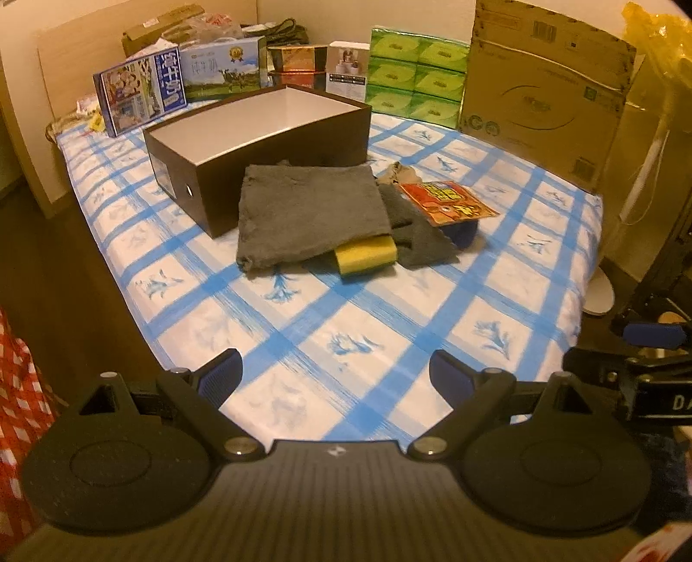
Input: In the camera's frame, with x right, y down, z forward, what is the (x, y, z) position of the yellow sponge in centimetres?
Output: (3.2, -2.3, 37.0)
